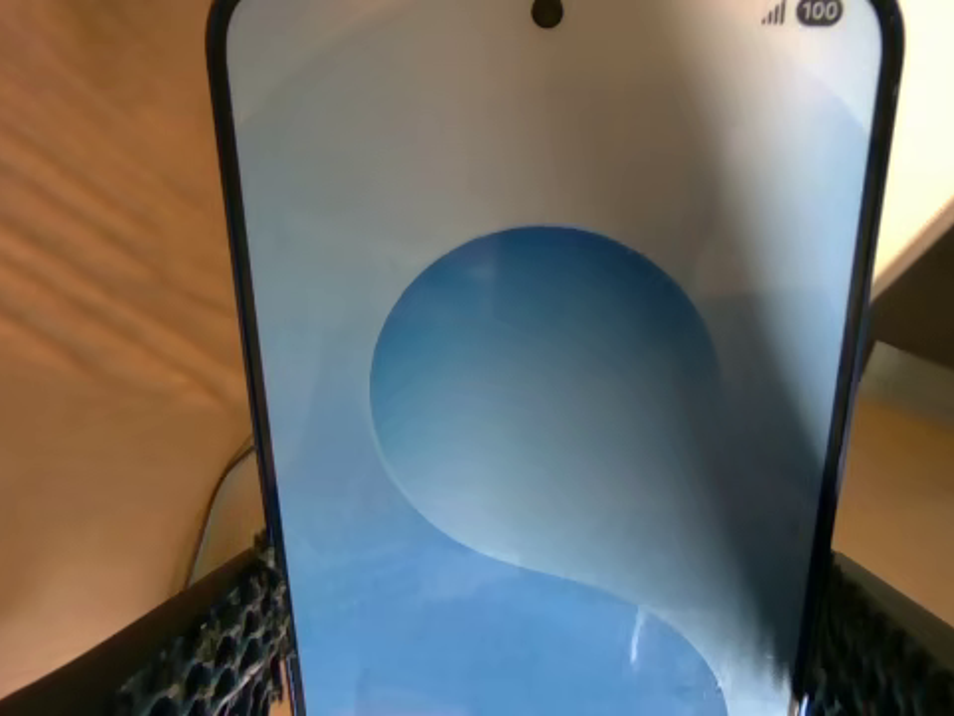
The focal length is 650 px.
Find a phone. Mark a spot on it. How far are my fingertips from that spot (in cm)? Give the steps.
Where the fingertips would meet: pixel (542, 587), depth ≈ 9.5 cm
Phone: pixel (551, 185), depth ≈ 7.3 cm
Ahead = object depth - fingertip depth = 7.3 - 9.5 = -2.2 cm
Right of the fingertips ≈ 0.1 cm
Down from the fingertips ≈ -5.3 cm
Distance = sqrt(ahead^2 + right^2 + down^2) = sqrt((-2.2)^2 + 0.1^2 + (-5.3)^2) = 5.7 cm
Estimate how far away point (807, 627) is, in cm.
8.9
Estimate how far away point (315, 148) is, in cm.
7.2
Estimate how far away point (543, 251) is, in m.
0.075
